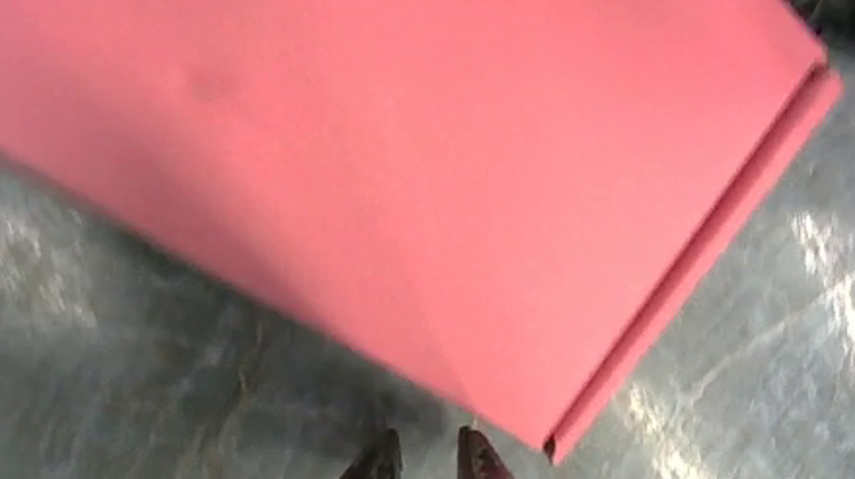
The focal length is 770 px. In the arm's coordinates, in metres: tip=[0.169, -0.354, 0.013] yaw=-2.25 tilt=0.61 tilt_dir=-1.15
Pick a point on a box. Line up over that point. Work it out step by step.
Box: at (328, 135)
Going straight down, the gripper lands at: (417, 442)
Offset right in the picture: about -0.020 m
Offset up in the picture: about 0.061 m
Picture right, in the arm's axes = (cos(yaw), sin(yaw)) = (cos(-2.25), sin(-2.25)) = (-0.628, -0.778)
Picture up, in the arm's axes = (-sin(yaw), cos(yaw)) = (0.778, -0.628)
Move = offset right * picture right + offset up * picture up = -0.020 * (-0.628, -0.778) + 0.061 * (0.778, -0.628) = (0.060, -0.023) m
Goal = tip + move = (0.169, -0.354) + (0.060, -0.023) = (0.229, -0.377) m
Length of the move = sqrt(0.060^2 + (-0.023)^2) = 0.064 m
Lined up already (within 0.02 m)? 0.064 >= 0.02, so no
